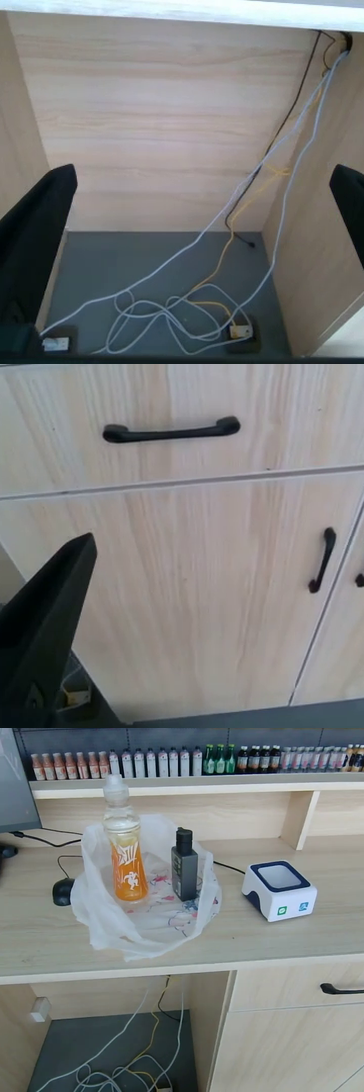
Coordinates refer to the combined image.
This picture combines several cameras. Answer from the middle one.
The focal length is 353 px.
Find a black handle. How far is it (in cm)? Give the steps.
Location: (171, 432)
Opposite edges: (102, 435), (239, 425)
Size in the image = √((239 − 102)² + (435 − 425)²) = 137 px
Real size ≈ 13.8 cm
Distance from the camera = focal length × real size ÷ size in the image = 353 × 13.8 ÷ 137 = 35.6 cm
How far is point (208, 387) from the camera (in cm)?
33.4
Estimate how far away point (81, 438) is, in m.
0.357
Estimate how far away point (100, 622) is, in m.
0.602
